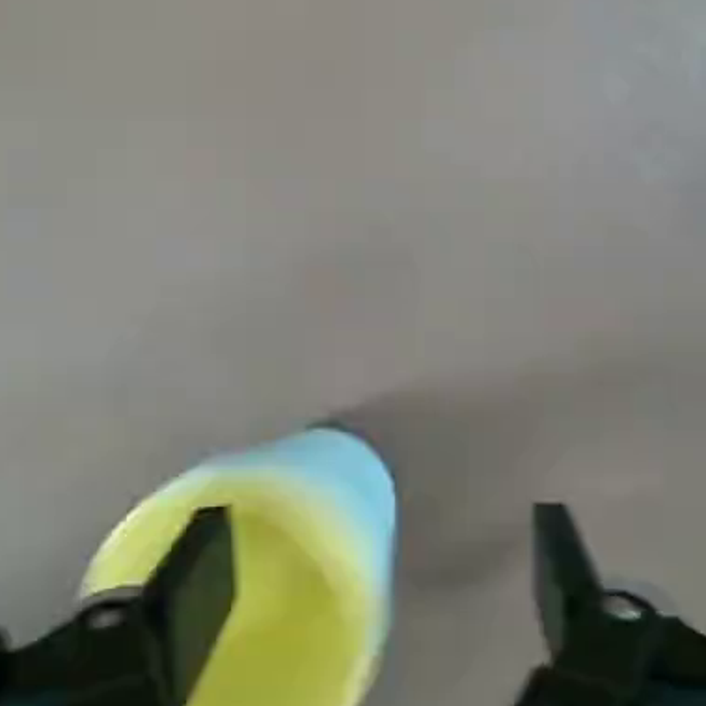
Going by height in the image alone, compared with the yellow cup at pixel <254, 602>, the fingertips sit higher.
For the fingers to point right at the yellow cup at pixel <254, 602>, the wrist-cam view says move down.
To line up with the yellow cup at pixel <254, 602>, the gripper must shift left.
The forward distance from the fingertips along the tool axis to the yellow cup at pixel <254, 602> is 0.013m.
